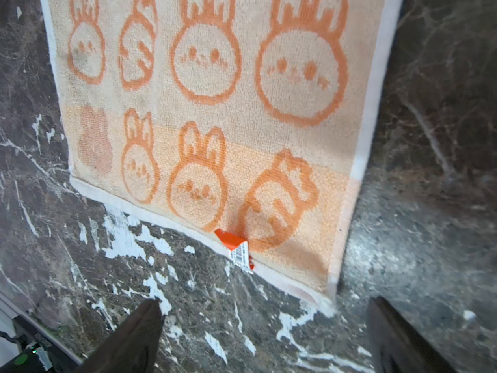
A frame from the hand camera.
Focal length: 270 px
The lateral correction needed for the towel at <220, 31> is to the left.
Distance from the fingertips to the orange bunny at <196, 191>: 10 centimetres.
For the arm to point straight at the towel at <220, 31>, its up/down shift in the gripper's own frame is 8 centimetres up.
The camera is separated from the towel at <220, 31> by 15 centimetres.
